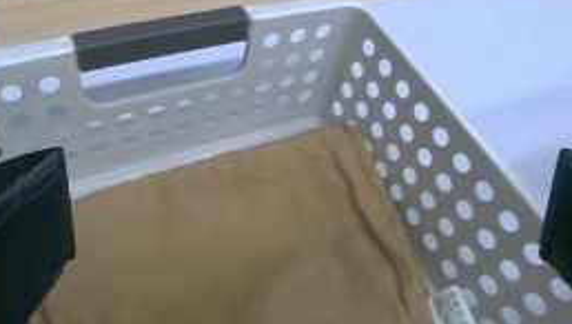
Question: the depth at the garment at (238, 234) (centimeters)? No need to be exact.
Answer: 23

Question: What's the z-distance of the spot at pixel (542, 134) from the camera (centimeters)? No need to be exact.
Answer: 34

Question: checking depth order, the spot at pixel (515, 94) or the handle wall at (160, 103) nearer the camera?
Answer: handle wall at (160, 103)

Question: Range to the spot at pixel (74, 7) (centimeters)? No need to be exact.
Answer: 34

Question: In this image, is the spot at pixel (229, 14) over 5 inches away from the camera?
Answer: Yes.

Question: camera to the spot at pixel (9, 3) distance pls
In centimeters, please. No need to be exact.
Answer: 33

